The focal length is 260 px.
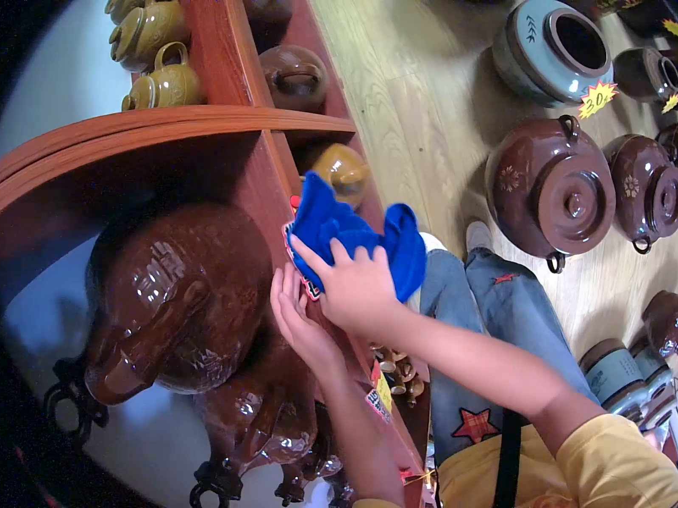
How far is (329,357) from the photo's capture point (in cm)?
27.9

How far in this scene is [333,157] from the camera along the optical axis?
0.629m

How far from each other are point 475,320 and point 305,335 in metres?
0.492

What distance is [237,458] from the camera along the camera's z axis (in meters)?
0.290

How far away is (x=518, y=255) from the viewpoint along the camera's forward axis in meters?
0.766

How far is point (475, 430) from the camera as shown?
32.7 centimetres

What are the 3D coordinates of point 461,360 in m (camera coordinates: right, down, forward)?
(0.117, 0.103, 0.217)

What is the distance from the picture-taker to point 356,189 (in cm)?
67.8

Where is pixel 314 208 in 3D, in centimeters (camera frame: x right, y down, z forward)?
(-3.6, -6.7, 37.8)

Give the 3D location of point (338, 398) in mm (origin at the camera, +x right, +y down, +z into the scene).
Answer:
(-5, 168, 271)

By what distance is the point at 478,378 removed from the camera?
0.684ft

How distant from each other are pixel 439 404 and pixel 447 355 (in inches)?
11.52

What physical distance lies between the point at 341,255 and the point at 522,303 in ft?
1.457

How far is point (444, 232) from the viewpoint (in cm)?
80.6

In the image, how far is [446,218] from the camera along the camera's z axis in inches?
30.79
